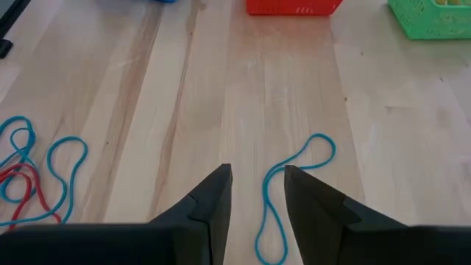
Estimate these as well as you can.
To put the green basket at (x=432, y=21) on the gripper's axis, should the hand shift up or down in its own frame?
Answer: Up.
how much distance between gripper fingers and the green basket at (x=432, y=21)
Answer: 13 in.
